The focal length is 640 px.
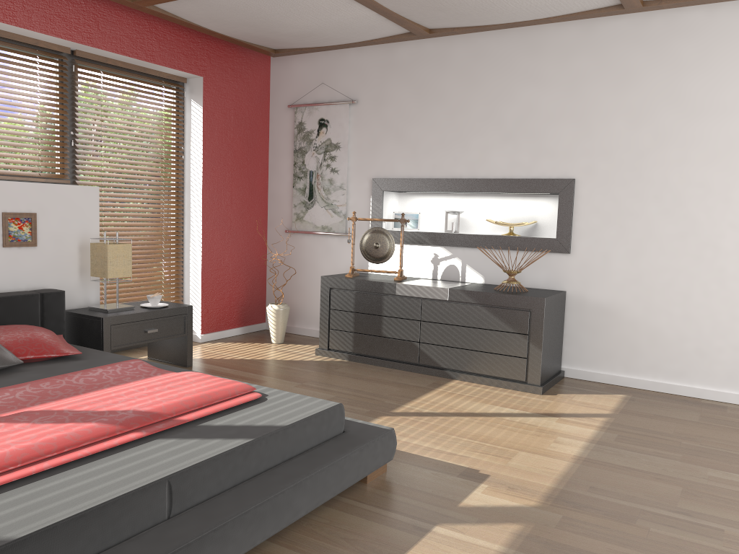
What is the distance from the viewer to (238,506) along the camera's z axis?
6.37ft

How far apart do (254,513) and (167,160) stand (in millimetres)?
3661

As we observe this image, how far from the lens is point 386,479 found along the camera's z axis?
2634mm

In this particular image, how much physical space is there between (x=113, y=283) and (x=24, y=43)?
5.46 feet

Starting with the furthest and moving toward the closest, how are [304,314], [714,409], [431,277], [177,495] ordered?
[304,314] > [431,277] > [714,409] > [177,495]

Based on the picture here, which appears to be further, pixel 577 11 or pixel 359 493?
pixel 577 11

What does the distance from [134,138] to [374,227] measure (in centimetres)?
189

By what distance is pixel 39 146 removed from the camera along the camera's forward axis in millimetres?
4154

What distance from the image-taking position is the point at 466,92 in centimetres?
471

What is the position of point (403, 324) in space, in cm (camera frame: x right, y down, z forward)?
(24, 34, 448)

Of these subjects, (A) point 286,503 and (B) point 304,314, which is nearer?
(A) point 286,503

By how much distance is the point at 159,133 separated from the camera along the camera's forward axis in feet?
16.0

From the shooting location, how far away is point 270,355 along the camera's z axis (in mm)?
4794

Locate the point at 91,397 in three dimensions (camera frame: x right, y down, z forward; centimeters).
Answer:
(-105, 45, 242)

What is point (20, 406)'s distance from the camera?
7.71 feet

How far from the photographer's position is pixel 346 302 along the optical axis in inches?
186

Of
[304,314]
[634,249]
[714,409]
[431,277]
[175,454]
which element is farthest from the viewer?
[304,314]

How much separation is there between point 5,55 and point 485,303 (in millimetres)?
3329

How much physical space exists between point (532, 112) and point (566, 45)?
18.7 inches

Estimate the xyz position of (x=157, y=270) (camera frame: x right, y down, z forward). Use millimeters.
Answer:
(-1644, -48, 4969)

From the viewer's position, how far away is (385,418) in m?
3.43

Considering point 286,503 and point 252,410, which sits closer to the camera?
point 286,503

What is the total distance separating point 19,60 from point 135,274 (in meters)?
1.63
